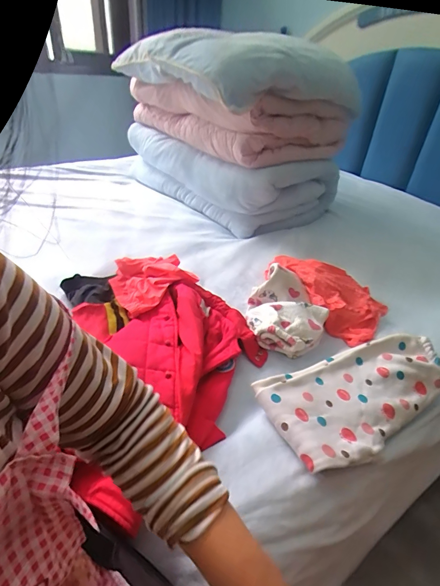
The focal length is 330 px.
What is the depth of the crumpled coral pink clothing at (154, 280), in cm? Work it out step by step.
Edges: (114, 295), (178, 258)
Real size ≈ 18.4 cm
Apparent size = √((178 − 114)² + (295 − 258)²) = 74 px
Distance = focal length × real size / apparent size = 330 × 18.4 / 74 = 82.1 cm
